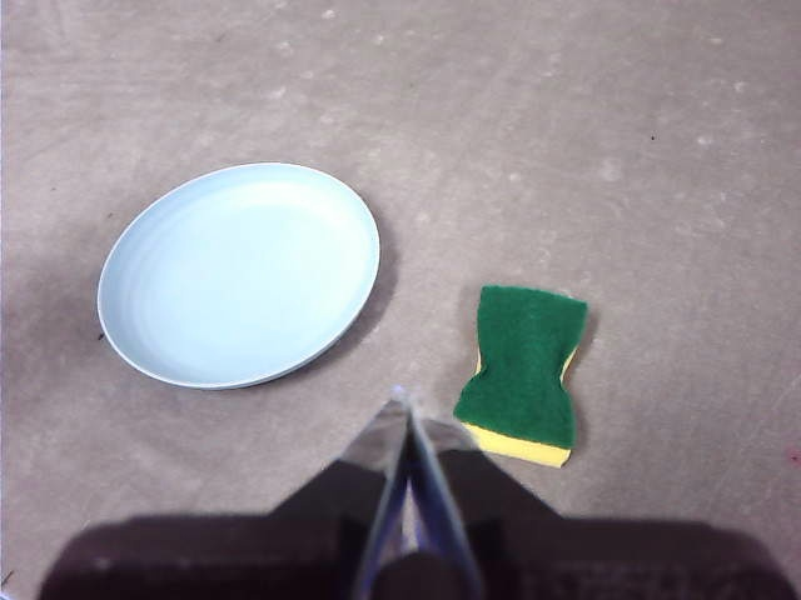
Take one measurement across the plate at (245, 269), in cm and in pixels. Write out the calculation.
Actual size ≈ 19.5 cm
Opposite edges: (102, 322), (377, 230)
Size in the image = √((377 - 102)² + (322 - 230)²) = 290 px
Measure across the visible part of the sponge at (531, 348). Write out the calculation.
Actual size ≈ 10.2 cm
Opposite edges: (507, 454), (545, 291)
Size in the image = √((545 - 507)² + (454 - 291)²) = 167 px
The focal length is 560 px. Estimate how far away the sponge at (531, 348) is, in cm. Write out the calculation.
Depth = focal length · actual size / size in the image = 560 · 10.2 / 167 = 34.2 cm
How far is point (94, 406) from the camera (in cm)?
37.6
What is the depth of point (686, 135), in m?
0.47
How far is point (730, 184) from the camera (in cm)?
43.8
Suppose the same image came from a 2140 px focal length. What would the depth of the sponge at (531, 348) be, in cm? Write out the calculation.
Depth = focal length · actual size / size in the image = 2140 · 10.2 / 167 = 130.7 cm
